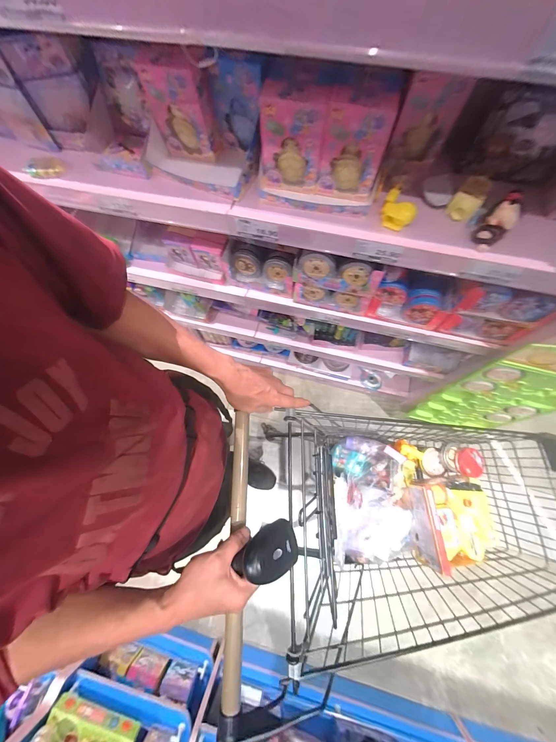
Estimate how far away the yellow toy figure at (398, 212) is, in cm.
49.8
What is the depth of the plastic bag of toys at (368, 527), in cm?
74.5
